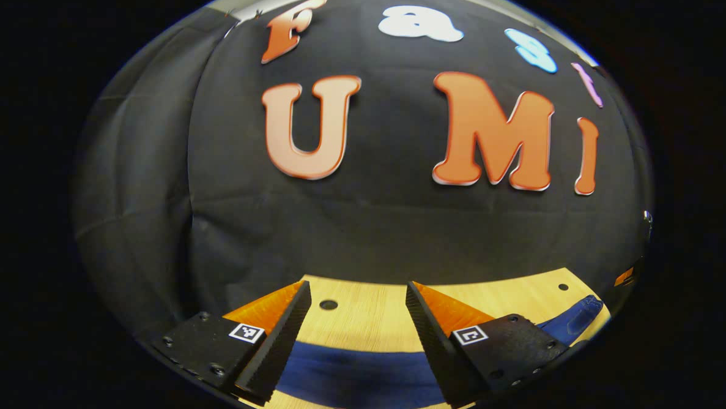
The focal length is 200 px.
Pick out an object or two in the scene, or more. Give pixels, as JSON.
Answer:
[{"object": "blue band", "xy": [361, 379]}]

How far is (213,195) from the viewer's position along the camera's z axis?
1.670 feet

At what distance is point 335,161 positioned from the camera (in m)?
0.46

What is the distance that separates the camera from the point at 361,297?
0.57 m

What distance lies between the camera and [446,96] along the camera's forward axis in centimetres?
34.7

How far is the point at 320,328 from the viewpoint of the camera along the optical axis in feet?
1.41

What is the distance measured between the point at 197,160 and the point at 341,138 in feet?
1.62

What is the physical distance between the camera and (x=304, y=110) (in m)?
0.42

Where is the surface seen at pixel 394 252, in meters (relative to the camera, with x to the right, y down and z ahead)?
(0.090, 0.157, 0.543)

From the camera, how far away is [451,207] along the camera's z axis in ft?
1.49

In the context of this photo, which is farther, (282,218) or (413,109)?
(282,218)

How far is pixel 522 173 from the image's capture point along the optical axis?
371 millimetres

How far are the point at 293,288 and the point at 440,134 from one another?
1.398ft

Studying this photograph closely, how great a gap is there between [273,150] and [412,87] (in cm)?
39.6

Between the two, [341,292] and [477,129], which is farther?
[341,292]

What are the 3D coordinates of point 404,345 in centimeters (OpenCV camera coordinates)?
(10.7, 40.6, 36.4)

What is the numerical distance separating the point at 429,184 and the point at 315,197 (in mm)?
294
